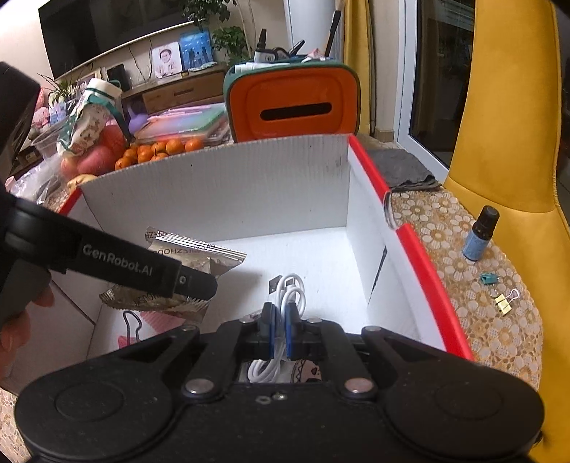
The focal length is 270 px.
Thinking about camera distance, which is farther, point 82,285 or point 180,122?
point 180,122

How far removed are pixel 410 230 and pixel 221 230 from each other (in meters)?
0.195

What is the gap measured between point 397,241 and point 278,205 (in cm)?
14.2

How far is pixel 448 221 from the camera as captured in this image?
279 millimetres

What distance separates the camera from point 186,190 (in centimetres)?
23.9

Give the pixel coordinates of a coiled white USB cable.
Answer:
(292,293)

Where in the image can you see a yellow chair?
[511,135]

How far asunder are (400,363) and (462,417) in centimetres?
2.6

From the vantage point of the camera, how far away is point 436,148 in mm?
1337

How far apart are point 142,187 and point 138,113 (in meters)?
1.561

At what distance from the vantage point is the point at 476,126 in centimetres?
28.0

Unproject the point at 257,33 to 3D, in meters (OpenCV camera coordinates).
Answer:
(-0.159, -1.211, 1.320)

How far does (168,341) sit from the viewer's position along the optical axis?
77 millimetres

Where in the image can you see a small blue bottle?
[480,232]

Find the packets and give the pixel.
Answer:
(199, 253)

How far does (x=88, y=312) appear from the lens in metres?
0.208

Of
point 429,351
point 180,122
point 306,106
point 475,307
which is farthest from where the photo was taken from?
point 180,122

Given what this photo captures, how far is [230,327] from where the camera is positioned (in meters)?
0.091

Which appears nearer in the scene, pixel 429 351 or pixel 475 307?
pixel 429 351

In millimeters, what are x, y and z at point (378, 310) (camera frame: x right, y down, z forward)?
(67, 56, 181)

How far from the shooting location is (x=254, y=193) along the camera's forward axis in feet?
0.815
